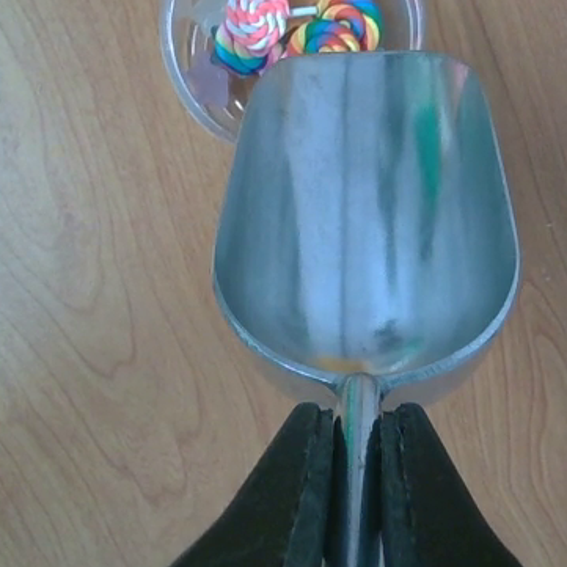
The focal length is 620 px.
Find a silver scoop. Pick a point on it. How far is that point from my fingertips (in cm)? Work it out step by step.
Where the fingertips would meet: pixel (360, 437), depth: about 9.5 cm
Silver scoop: pixel (369, 252), depth: about 12.4 cm
Ahead = object depth - fingertip depth = 12.4 - 9.5 = 2.9 cm
Right of the fingertips: about 0.2 cm
Down from the fingertips: about -2.7 cm
Distance = sqrt(ahead^2 + right^2 + down^2) = sqrt(2.9^2 + 0.2^2 + (-2.7)^2) = 4.0 cm
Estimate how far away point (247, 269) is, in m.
0.12
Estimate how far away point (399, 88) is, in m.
0.15
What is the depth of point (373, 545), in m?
0.07
